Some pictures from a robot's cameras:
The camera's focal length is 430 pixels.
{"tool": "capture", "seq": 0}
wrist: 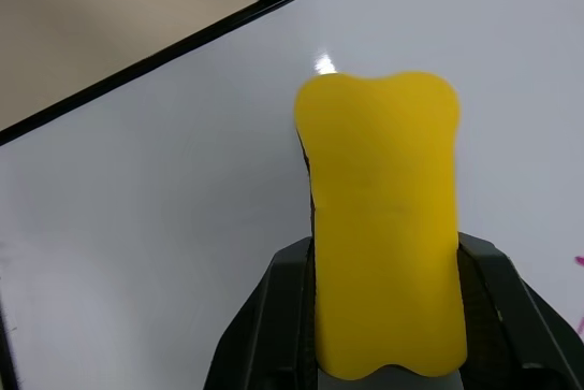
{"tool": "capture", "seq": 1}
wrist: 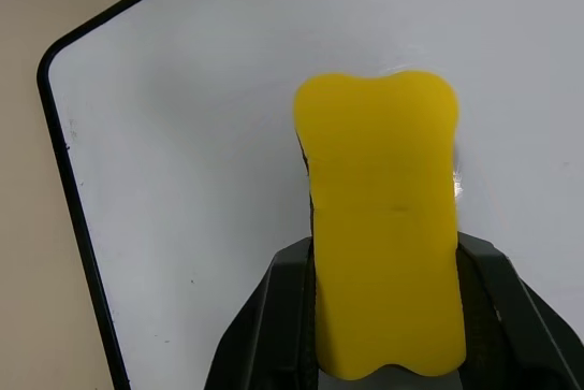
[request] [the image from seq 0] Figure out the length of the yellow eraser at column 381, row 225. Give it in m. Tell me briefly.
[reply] Best guess, 0.063 m.
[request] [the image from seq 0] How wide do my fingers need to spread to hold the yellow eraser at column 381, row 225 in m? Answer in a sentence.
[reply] I'd put it at 0.031 m.
